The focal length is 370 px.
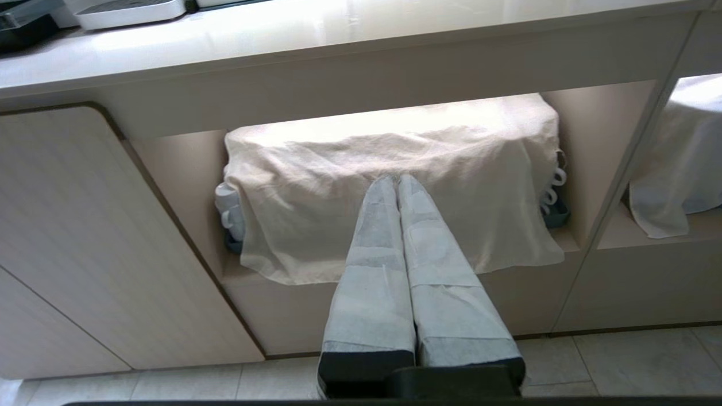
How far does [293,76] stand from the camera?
52.3 centimetres

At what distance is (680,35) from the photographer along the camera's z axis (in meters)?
0.501

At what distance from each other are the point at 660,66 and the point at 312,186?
0.628 metres

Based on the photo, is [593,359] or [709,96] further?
[593,359]

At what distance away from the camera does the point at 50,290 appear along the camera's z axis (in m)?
0.851

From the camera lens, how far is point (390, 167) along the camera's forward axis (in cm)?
80.4

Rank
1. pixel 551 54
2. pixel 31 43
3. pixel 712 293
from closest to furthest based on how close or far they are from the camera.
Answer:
pixel 551 54, pixel 31 43, pixel 712 293

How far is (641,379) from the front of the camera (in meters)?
0.983

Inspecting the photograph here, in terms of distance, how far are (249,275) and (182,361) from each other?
449 millimetres

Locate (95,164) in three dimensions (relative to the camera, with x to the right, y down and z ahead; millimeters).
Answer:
(-435, -63, 616)

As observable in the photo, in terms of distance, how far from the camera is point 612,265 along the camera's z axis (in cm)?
84.7

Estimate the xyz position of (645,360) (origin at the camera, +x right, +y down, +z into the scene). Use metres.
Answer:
(0.784, 0.435, 1.012)

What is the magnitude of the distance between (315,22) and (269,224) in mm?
446

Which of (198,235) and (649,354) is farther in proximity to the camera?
(649,354)

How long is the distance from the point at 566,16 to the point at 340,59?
0.295 metres

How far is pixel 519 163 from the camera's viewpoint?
2.522 ft

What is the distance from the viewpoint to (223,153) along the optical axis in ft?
2.988

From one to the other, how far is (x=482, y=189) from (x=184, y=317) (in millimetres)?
780

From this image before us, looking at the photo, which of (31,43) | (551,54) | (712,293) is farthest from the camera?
(712,293)

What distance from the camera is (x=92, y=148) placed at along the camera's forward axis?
0.594 m

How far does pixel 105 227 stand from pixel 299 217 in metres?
0.372

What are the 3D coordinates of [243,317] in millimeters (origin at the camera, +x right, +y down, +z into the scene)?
(-304, 296, 966)
